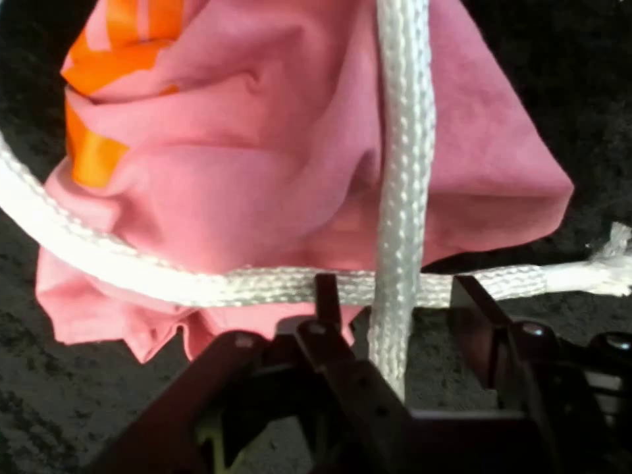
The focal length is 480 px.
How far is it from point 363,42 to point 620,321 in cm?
17.2

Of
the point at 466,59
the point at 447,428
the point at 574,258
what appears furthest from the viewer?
the point at 574,258

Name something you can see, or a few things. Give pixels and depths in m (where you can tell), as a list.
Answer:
- crumpled pink cloth (254, 164): 0.150 m
- white rope (405, 131)

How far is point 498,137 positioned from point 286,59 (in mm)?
70

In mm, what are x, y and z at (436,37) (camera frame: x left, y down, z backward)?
(-35, -59, -143)

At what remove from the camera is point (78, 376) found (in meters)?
0.263

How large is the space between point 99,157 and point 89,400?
0.170 metres

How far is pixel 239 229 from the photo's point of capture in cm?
15.1

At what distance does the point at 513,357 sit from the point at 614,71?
0.435 ft

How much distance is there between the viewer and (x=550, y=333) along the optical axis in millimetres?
127

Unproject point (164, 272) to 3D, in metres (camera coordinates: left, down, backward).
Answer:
(0.050, 0.011, -0.157)

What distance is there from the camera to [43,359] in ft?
0.863

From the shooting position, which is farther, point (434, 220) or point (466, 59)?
point (434, 220)

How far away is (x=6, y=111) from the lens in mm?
217

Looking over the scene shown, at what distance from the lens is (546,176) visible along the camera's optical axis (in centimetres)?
15.7

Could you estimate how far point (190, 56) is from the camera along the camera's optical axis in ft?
0.483

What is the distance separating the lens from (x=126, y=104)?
15.4cm

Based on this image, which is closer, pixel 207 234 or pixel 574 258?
pixel 207 234
